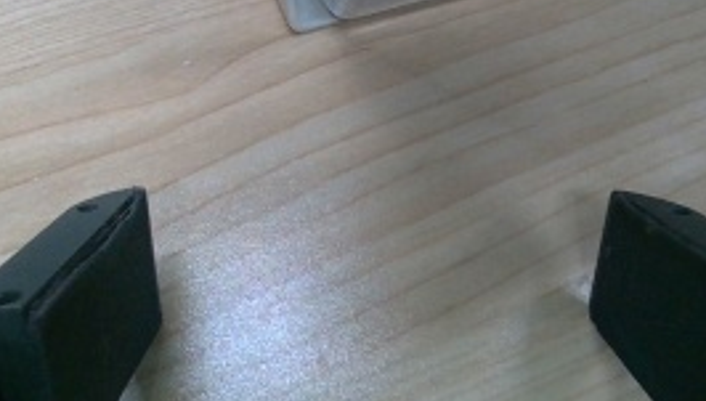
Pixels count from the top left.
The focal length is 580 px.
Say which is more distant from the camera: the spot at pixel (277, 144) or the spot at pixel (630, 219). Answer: spot at pixel (277, 144)
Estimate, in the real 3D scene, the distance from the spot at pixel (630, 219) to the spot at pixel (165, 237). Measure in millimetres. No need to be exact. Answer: 81
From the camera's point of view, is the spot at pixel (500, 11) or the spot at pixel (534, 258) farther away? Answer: spot at pixel (500, 11)
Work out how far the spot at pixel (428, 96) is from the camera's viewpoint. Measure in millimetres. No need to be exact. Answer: 127
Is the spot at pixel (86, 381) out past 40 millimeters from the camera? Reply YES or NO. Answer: YES
